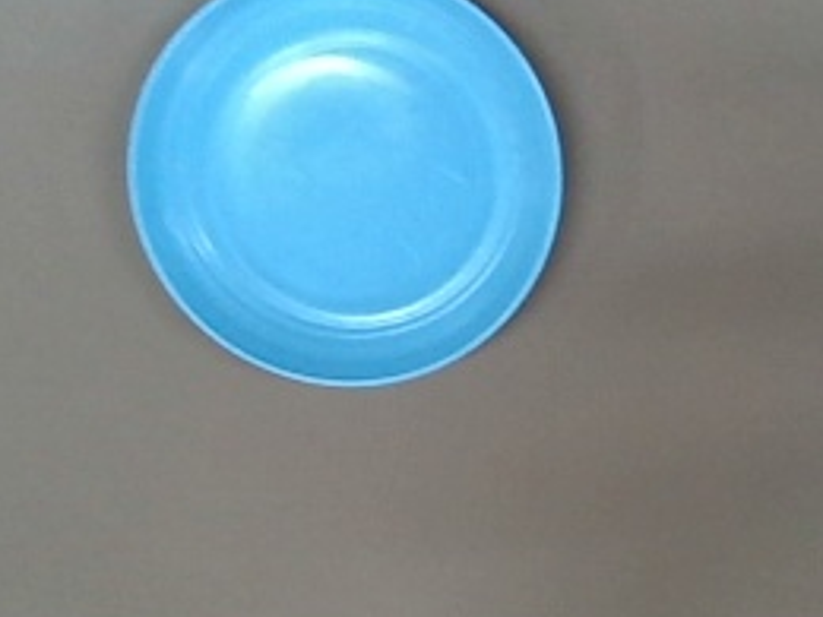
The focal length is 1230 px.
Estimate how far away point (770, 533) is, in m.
0.633
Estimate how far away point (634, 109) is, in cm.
58.2
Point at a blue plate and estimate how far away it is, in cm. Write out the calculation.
Location: (343, 137)
Opposite edges: (192, 19), (498, 326)
Span in pixels = √((498 - 192)² + (326 - 19)²) = 433 px
Physical span ≈ 19.9 cm
Distance from the camera = focal length · physical span / span in pixels = 1230 · 19.9 / 433 = 56.5 cm
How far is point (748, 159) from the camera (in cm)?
58.8
